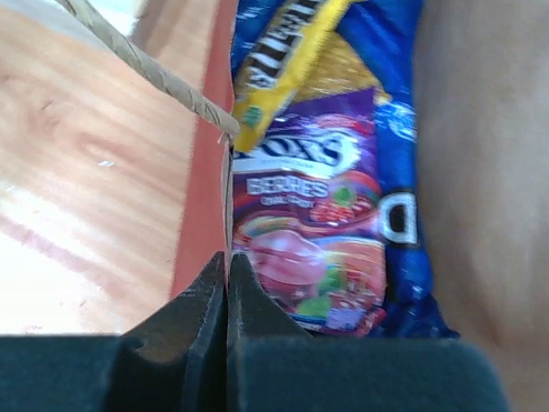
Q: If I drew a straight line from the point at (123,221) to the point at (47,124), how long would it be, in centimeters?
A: 10.5
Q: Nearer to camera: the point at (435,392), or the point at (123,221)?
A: point at (435,392)
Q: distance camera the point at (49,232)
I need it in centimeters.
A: 35.0
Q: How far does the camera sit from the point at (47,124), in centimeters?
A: 35.7
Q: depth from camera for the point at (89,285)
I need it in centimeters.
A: 35.3
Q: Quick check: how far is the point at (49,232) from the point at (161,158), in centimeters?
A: 11.3
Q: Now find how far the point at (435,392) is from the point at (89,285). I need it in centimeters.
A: 36.6
